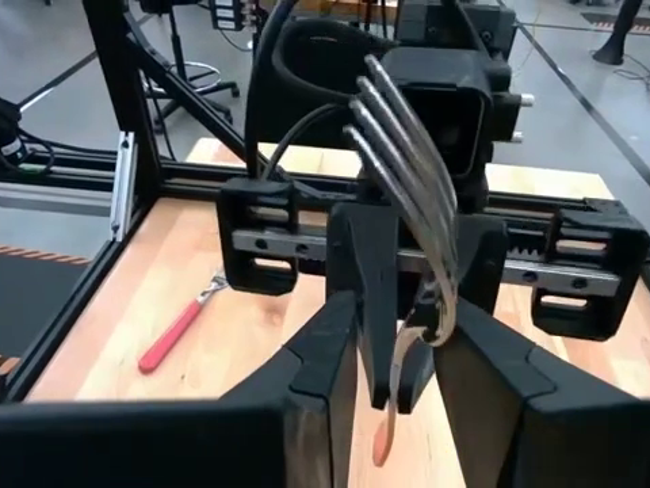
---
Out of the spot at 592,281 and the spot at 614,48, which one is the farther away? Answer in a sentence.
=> I'd go with the spot at 614,48.
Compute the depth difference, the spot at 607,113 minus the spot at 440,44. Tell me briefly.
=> Estimated 299.1 cm.
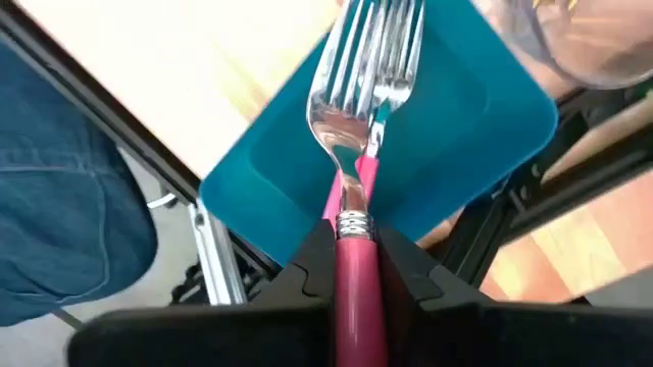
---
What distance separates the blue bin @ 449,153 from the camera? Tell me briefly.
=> Roughly 24.5 cm from the viewpoint.
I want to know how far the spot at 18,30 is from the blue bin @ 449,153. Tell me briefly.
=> Roughly 32.7 cm.
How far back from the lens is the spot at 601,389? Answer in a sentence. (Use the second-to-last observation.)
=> I'd say 5.9 cm.
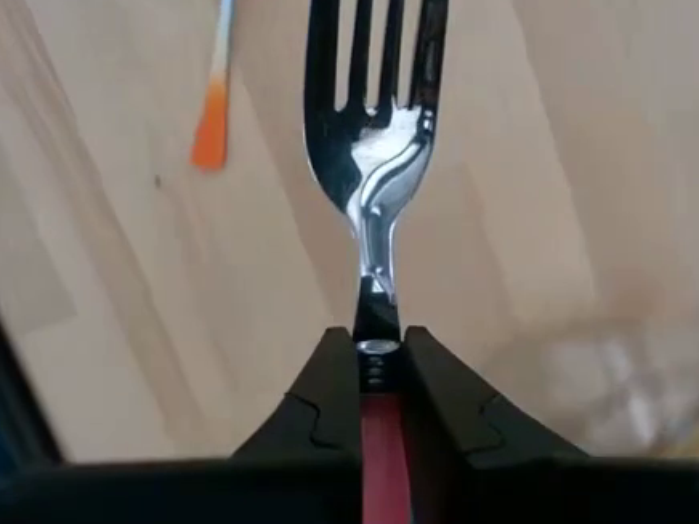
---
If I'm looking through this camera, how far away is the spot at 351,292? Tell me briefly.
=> 28.7 cm.
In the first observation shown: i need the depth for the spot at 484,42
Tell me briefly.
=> Close to 22.1 cm.
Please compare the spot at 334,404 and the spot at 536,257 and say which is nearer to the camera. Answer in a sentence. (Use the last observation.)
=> It looks like the spot at 334,404 is nearer.
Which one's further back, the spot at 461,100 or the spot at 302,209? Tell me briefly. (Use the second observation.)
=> The spot at 302,209, by depth.
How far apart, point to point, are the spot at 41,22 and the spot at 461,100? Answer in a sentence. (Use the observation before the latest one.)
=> I'd say 31.0 cm.
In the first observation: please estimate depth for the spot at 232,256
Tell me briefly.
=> 21.3 cm or so.
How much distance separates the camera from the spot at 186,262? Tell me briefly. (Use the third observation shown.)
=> 28.6 cm from the camera.
